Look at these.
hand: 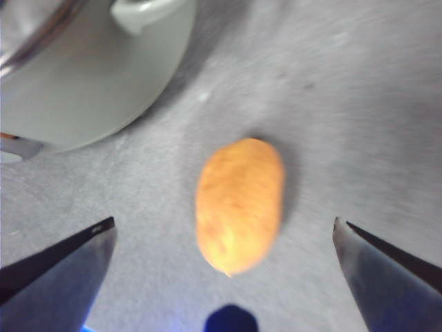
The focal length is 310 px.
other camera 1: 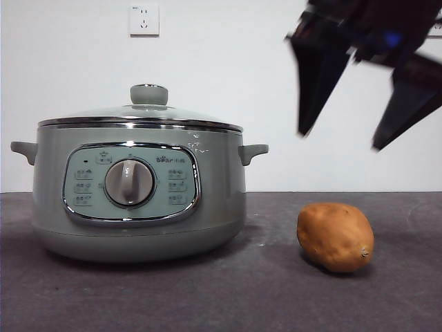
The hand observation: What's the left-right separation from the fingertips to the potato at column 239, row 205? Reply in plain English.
Around 0.009 metres right.
